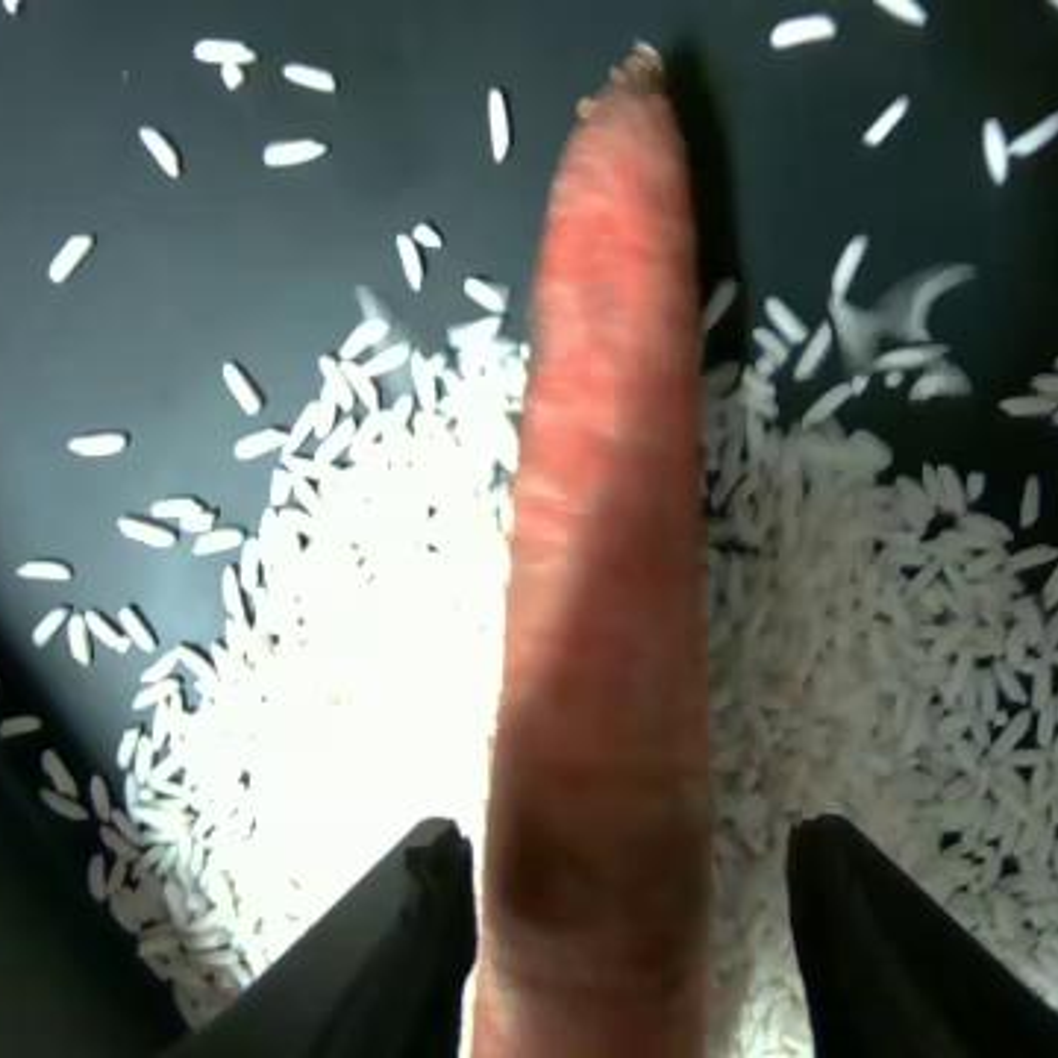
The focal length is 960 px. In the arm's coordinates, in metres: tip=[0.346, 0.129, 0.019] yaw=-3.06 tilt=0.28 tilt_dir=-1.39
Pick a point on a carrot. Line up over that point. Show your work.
Carrot: at (598, 847)
Where the gripper would land: (612, 868)
Offset right in the image ≈ -0.002 m
Offset up in the image ≈ 0.003 m
Image right, in the arm's axes = (cos(yaw), sin(yaw)) = (cos(-3.06), sin(-3.06)) = (-0.997, -0.082)
Image up, in the arm's axes = (-sin(yaw), cos(yaw)) = (0.082, -0.997)
Move = offset right · image right + offset up · image up = -0.002 · (-0.997, -0.082) + 0.003 · (0.082, -0.997) = (0.002, -0.003) m
New position = tip + move = (0.346, 0.129) + (0.002, -0.003) = (0.348, 0.126) m
Length of the move = √(0.002² + (-0.003)²) = 0.004 m
Already lined up (within 0.02 m)? 0.004 < 0.02, so yes
